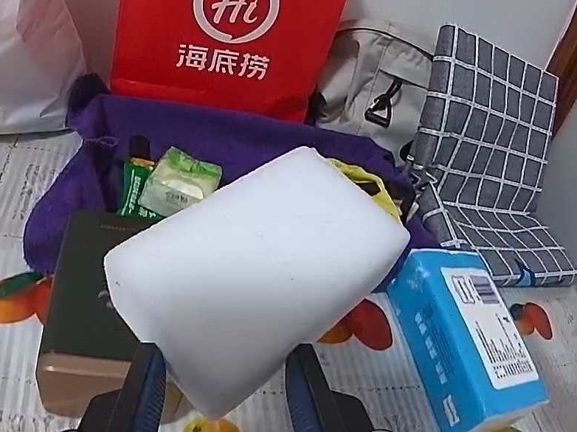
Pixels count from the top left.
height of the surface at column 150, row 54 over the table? 8.5 cm.
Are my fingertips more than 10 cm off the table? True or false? True.
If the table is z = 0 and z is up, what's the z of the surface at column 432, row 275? 5.8 cm.
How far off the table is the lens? 27.2 cm.
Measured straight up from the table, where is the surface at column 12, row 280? 0.0 cm.
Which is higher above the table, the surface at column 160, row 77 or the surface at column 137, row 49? The surface at column 137, row 49.
